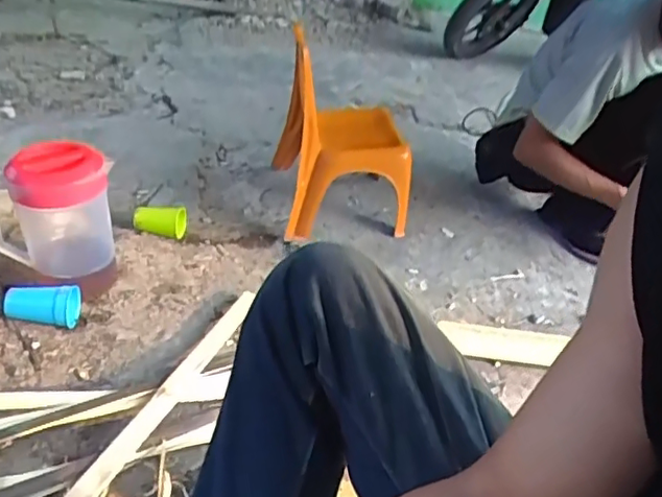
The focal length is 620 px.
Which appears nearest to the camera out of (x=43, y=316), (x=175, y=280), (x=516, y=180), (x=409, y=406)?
(x=409, y=406)

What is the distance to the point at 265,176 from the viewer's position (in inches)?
66.66

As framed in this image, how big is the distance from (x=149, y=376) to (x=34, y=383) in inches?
6.94

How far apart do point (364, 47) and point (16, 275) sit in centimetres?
191.6

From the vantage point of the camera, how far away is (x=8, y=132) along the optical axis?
1.97 meters

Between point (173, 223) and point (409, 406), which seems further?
point (173, 223)

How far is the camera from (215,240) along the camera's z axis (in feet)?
4.66

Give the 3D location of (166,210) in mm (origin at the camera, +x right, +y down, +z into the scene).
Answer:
(-375, -87, 1406)

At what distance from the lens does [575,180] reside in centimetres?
142.1

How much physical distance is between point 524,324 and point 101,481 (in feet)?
2.87

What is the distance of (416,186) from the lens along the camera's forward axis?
5.327ft

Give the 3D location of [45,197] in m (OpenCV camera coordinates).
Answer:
(-0.477, -0.085, 1.029)

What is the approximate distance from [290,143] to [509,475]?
1339 mm

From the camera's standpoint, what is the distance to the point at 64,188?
3.399ft

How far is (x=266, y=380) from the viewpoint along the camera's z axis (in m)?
0.56

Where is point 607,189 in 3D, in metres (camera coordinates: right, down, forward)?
(0.639, -0.136, 1.425)

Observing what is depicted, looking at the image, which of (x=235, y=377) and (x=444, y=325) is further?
(x=444, y=325)

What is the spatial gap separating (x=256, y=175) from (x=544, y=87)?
773 millimetres

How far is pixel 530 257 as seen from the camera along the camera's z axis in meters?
1.50

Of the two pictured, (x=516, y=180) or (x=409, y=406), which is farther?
(x=516, y=180)

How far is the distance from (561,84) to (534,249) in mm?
398

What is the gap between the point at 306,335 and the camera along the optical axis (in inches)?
21.02

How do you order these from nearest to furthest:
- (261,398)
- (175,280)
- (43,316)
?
(261,398), (43,316), (175,280)
